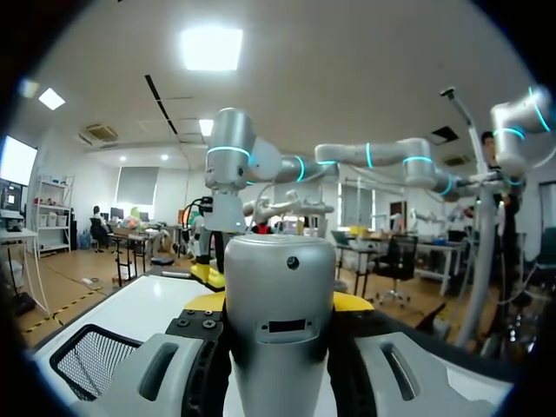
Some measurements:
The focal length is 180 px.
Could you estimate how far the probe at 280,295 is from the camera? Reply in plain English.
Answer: The probe at 280,295 appears at a camera distance of 0.07 m.
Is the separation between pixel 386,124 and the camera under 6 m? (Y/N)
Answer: Y
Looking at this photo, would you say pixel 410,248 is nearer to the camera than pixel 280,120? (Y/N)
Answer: Y
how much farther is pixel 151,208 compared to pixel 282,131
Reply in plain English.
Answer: Behind pixel 282,131, at a greater camera distance, sits pixel 151,208, by 0.69 m.
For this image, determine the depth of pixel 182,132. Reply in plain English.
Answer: From the look of it, pixel 182,132 is 2.96 m from the camera.
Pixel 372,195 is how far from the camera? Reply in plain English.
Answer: The image puts pixel 372,195 at a depth of 4.89 m.
